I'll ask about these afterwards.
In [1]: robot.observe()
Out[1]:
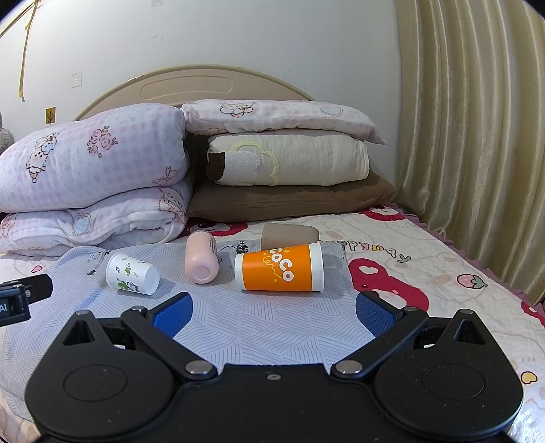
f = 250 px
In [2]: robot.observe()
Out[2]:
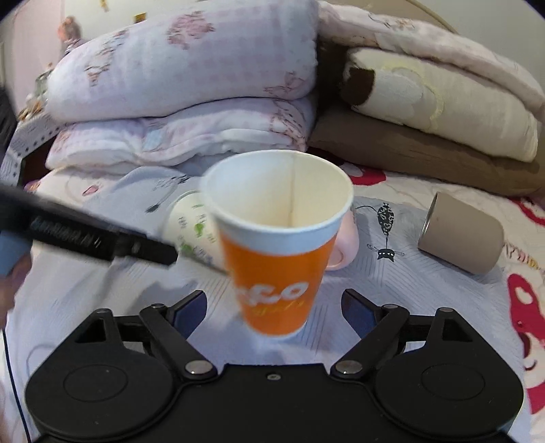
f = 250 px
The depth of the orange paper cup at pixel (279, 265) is 13 cm.
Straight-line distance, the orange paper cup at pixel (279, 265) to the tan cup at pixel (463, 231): 23 cm.
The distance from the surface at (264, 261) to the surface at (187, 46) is 37 cm.
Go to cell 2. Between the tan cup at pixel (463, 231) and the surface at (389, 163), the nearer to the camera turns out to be the tan cup at pixel (463, 231).
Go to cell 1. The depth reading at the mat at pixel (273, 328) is 34 cm.
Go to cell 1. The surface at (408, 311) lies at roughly 9 cm from the camera.
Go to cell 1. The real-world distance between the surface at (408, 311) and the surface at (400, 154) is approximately 136 cm.
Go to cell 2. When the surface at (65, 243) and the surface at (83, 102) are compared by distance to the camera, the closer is the surface at (65, 243).
